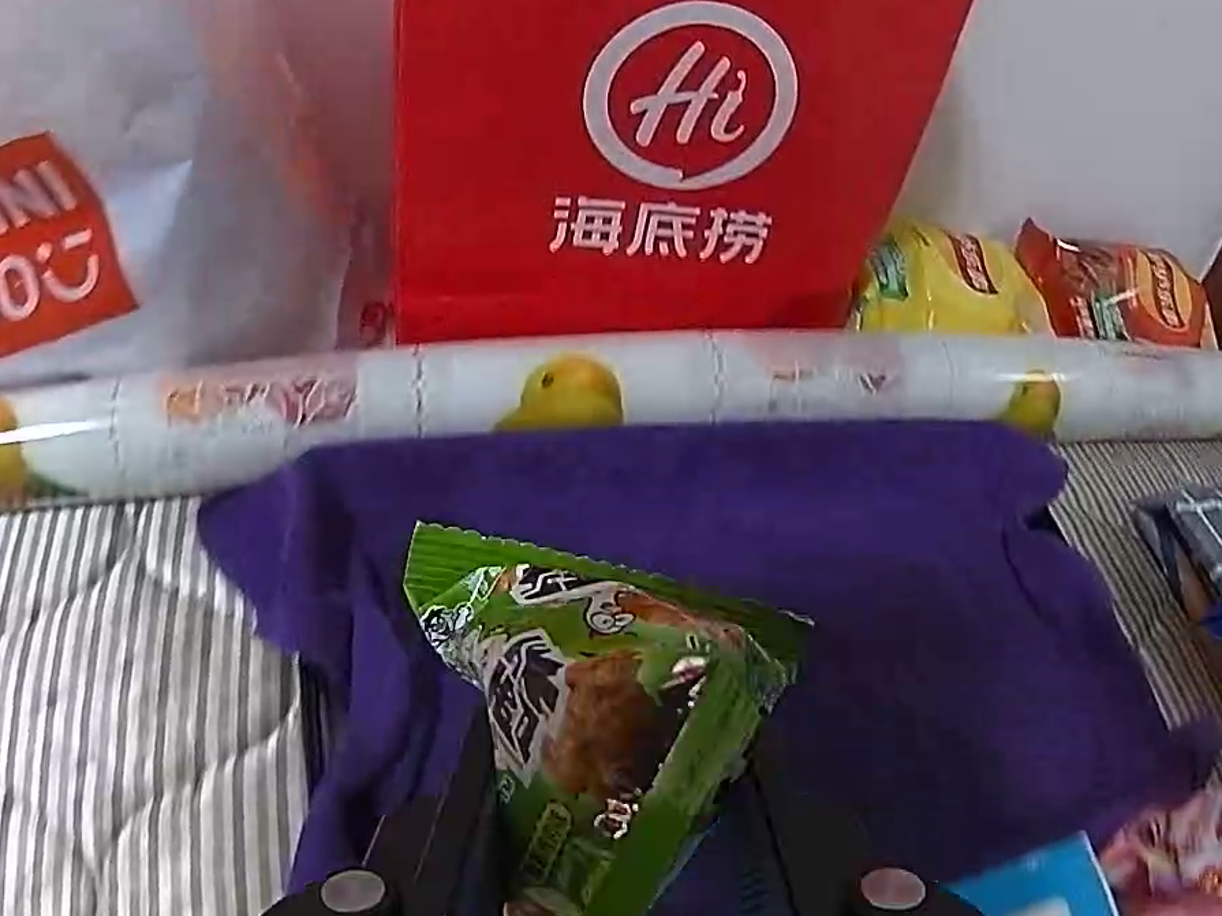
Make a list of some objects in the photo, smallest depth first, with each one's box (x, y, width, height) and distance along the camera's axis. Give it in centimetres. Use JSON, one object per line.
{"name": "yellow chip bag", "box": [849, 221, 201, 113], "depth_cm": 44.3}
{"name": "red chip bag", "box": [1014, 220, 203, 129], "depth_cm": 50.1}

